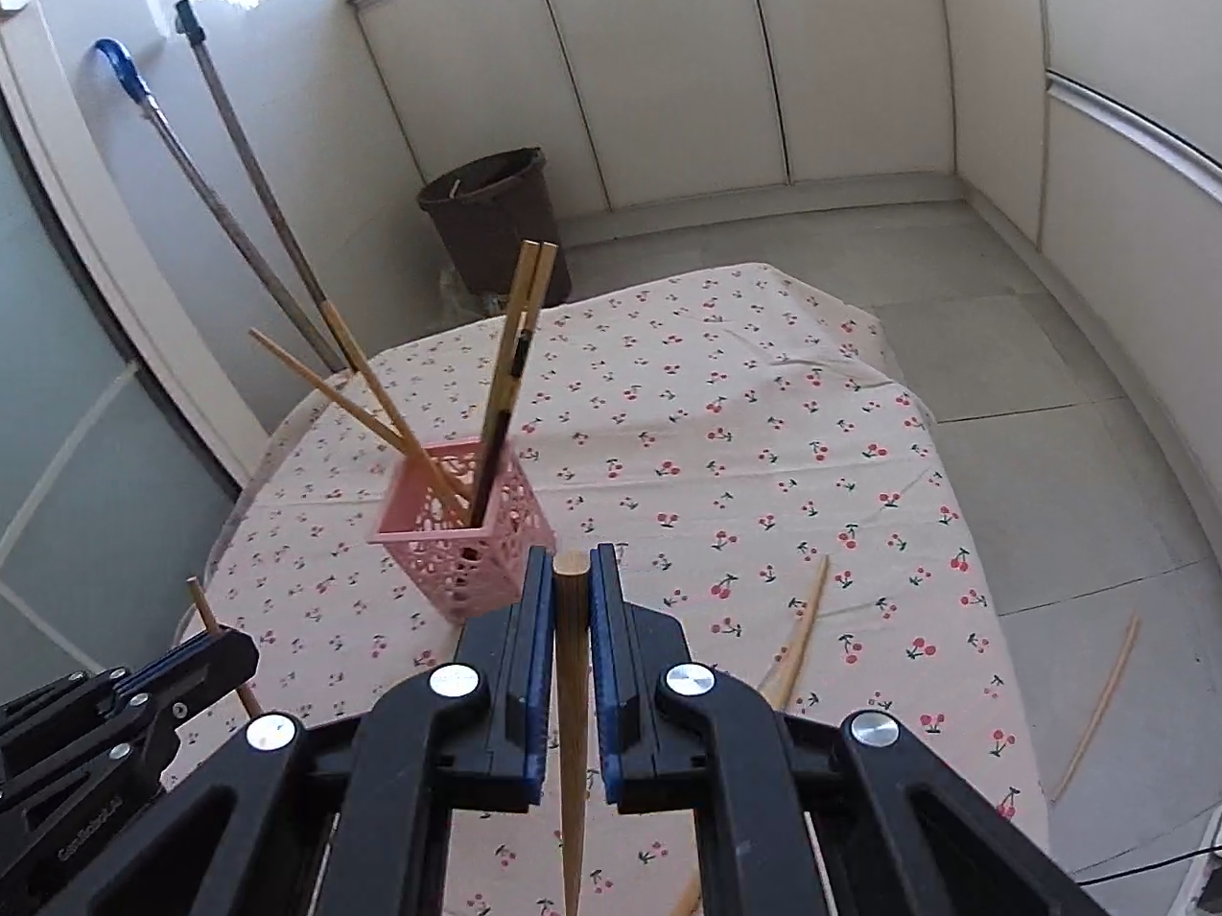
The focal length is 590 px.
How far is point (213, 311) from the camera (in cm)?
66.7
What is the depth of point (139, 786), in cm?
9.7
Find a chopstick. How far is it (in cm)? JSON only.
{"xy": [782, 677], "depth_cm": 28.7}
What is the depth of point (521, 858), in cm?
24.7
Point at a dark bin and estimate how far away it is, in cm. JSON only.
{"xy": [483, 205], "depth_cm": 99.8}
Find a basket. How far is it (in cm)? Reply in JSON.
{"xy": [462, 569], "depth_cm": 32.8}
